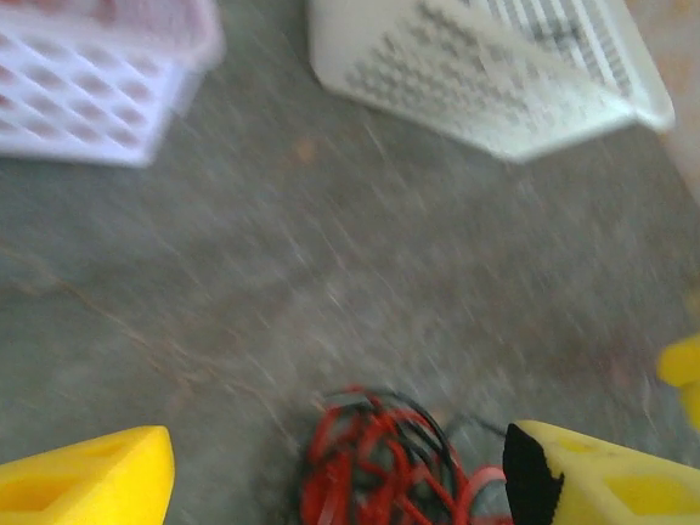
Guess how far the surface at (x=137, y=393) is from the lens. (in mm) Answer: 180 millimetres
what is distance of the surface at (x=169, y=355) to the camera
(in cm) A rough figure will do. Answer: 19 centimetres
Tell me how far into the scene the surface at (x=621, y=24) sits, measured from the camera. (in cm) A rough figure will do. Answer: 37 centimetres
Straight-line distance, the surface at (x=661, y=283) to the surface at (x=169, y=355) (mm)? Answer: 452 millimetres
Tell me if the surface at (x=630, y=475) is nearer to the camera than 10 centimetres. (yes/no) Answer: yes
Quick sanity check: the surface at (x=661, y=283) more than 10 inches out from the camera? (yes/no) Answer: yes
